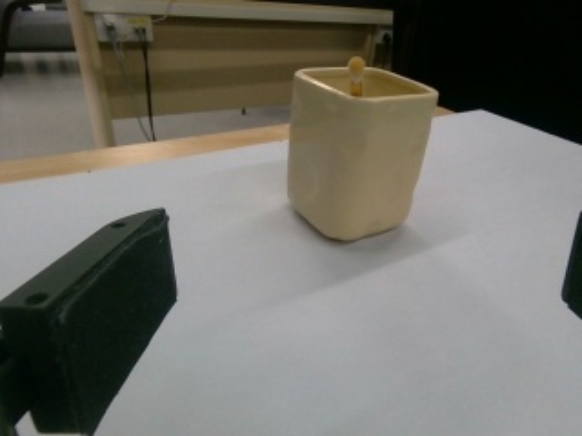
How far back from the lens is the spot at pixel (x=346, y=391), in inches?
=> About 7.7 in from the camera.
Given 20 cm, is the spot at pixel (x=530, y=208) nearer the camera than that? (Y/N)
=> N.
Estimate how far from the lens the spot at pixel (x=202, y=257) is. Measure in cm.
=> The spot at pixel (x=202, y=257) sits about 27.9 cm away.
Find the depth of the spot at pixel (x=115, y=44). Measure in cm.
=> I'd estimate 138.6 cm.
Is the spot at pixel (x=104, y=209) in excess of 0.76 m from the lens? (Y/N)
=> N.
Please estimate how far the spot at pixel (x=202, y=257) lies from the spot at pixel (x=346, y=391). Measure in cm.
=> roughly 13.6 cm
